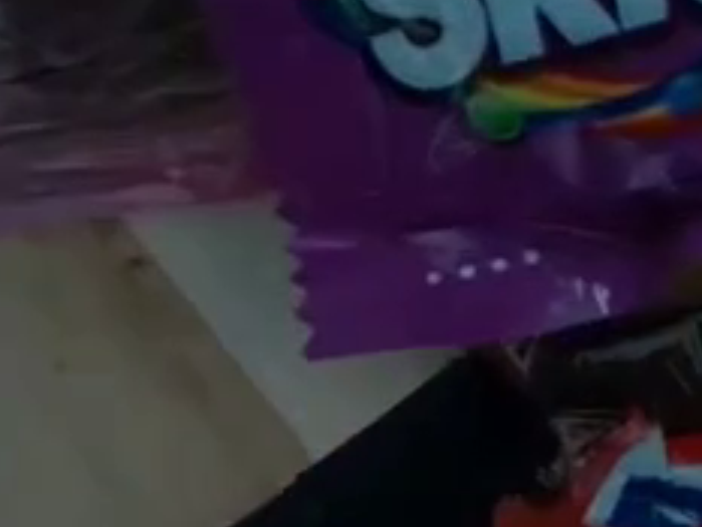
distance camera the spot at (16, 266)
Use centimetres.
11.4
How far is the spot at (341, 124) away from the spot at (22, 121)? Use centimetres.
3.6
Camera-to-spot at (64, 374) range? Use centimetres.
12.0
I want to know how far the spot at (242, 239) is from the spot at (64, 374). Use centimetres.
2.9
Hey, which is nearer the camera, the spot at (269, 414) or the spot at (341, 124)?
spot at (341, 124)
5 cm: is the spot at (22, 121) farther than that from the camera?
Yes.
